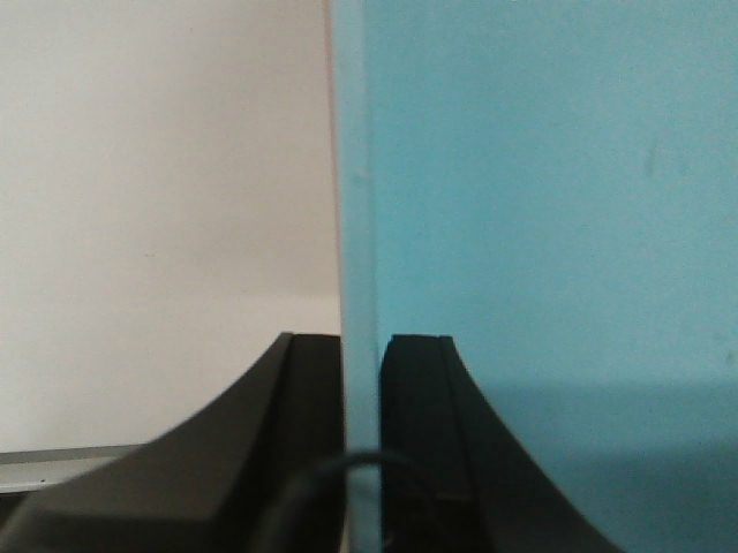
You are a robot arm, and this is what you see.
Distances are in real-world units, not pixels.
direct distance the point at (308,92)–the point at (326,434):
19.4cm
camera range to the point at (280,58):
25.0cm
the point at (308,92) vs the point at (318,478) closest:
The point at (318,478)
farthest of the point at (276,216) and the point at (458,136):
The point at (276,216)
